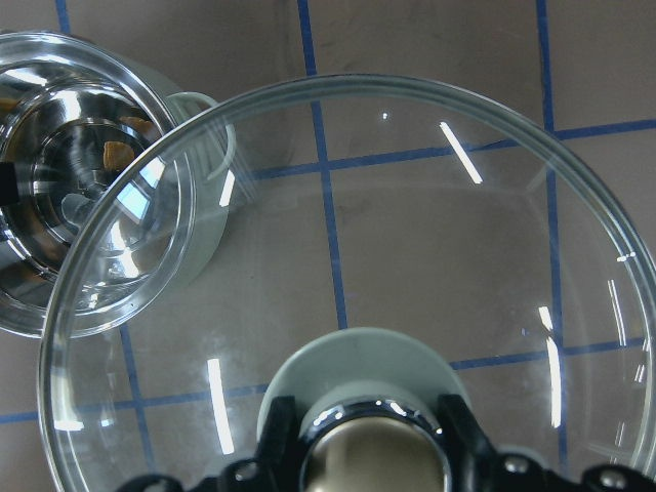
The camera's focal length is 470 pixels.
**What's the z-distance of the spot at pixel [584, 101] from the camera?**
About 0.485 m.

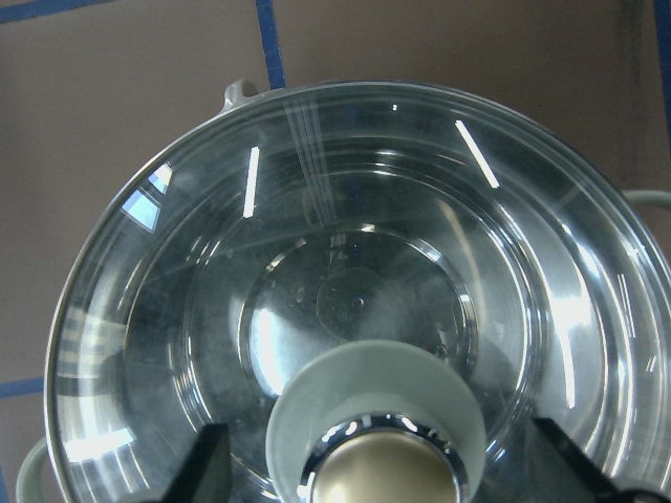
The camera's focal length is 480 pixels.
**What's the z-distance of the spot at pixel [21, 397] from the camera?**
About 0.324 m.

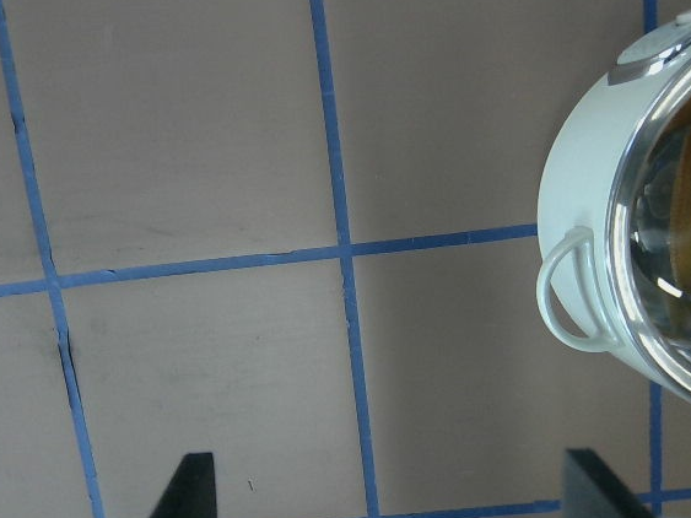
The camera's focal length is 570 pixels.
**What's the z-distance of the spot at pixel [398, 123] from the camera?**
About 0.432 m.

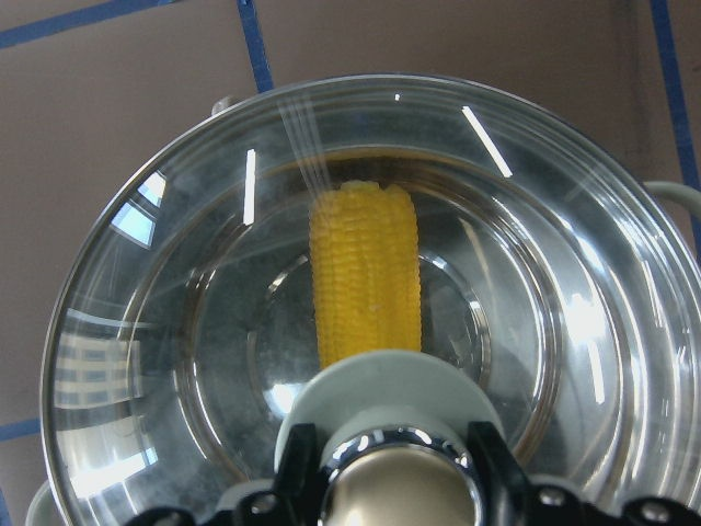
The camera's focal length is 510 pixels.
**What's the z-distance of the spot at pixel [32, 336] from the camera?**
About 0.321 m.

